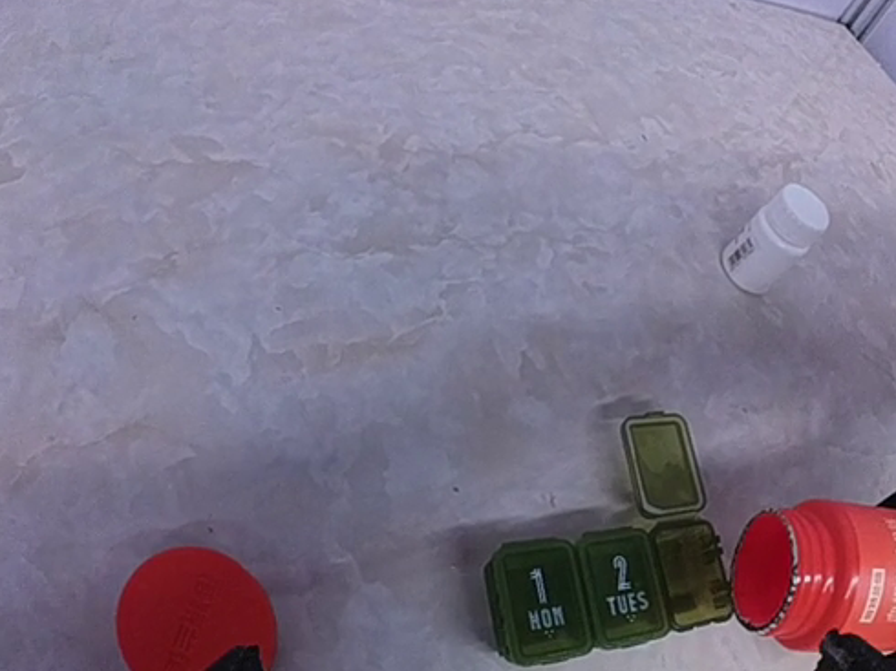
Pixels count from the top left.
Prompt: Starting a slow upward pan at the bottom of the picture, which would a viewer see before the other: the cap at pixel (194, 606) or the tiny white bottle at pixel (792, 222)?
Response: the cap

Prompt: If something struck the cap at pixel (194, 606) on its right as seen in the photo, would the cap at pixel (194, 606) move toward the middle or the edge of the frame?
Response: the edge

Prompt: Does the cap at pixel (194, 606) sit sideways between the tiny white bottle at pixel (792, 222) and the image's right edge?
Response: no

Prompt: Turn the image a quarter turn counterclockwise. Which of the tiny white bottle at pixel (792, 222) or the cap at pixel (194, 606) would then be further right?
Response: the cap

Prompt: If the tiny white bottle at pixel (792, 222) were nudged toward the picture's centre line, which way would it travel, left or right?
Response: left

